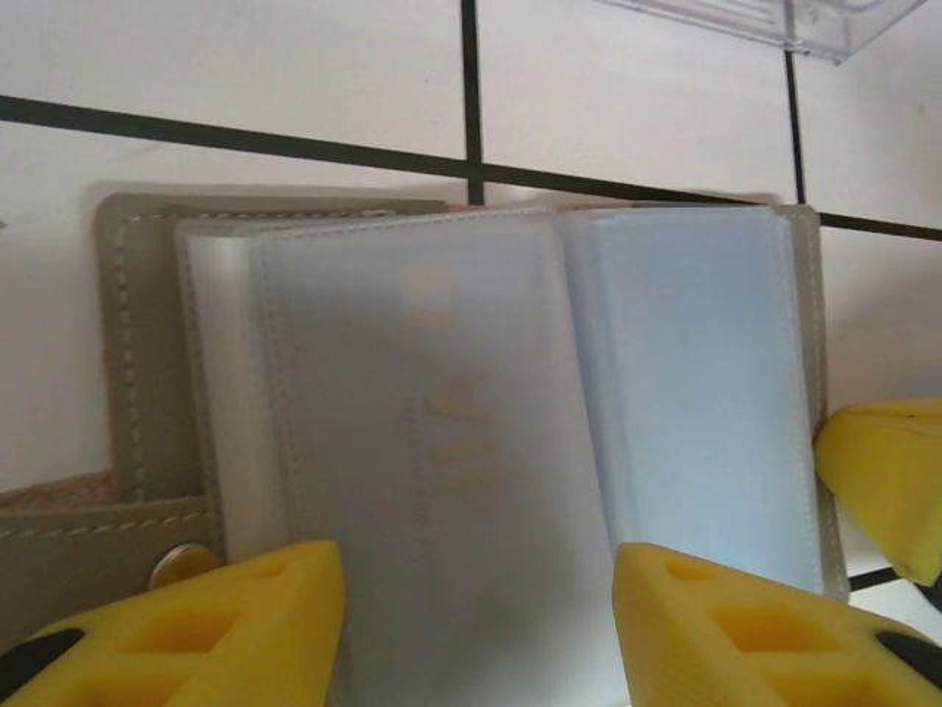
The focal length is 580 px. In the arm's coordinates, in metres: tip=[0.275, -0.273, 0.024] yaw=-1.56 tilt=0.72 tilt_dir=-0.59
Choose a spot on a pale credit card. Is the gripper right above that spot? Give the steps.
Pale credit card: pixel (449, 414)
Spot straight below the gripper: (457, 559)
Offset right in the image: about -0.002 m
Offset up in the image: about 0.025 m
Image right, in the arm's axes = (cos(yaw), sin(yaw)) = (cos(-1.56), sin(-1.56)) = (0.011, -1.000)
Image up, in the arm's axes = (-sin(yaw), cos(yaw)) = (1.000, 0.011)
Move = offset right * image right + offset up * image up = -0.002 * (0.011, -1.000) + 0.025 * (1.000, 0.011) = (0.025, 0.002) m
Target = tip + move = (0.275, -0.273) + (0.025, 0.002) = (0.300, -0.271) m
Length of the move = sqrt(0.025^2 + 0.002^2) = 0.025 m
Lined up (within 0.02 m)? 0.025 >= 0.02, so no
